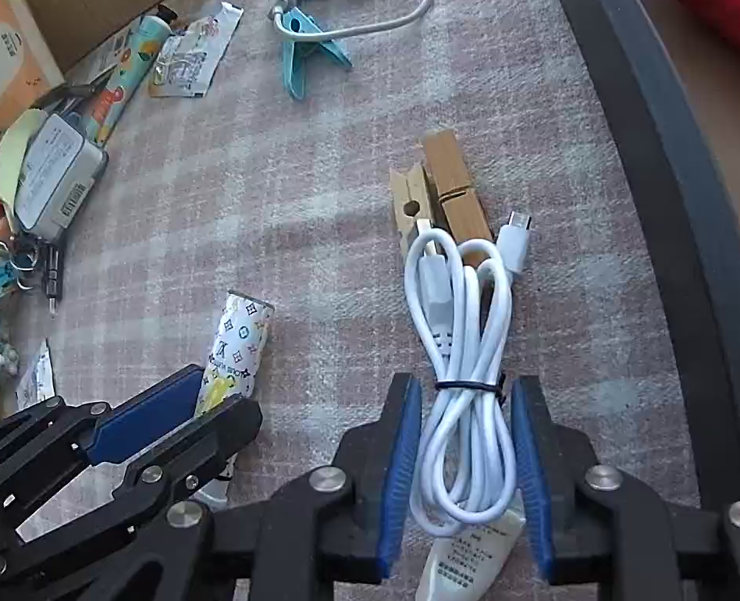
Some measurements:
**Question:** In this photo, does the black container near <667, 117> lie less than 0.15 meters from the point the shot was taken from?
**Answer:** Yep.

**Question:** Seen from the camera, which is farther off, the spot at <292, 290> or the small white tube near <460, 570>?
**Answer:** The spot at <292, 290>.

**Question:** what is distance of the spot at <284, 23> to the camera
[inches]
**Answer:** Around 7.9 inches.

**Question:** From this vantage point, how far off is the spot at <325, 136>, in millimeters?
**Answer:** Around 188 millimeters.

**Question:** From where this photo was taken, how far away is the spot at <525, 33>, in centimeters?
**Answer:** Around 16.0 centimeters.

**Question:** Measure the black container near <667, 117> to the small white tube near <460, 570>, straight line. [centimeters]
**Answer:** Around 14.0 centimeters.

